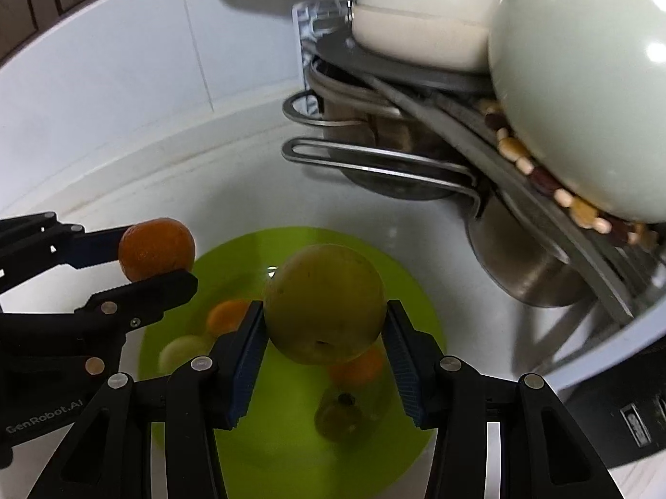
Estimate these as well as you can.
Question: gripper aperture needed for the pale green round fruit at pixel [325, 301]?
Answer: 4.4 centimetres.

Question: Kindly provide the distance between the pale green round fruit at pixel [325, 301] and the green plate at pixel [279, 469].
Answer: 13.7 centimetres.

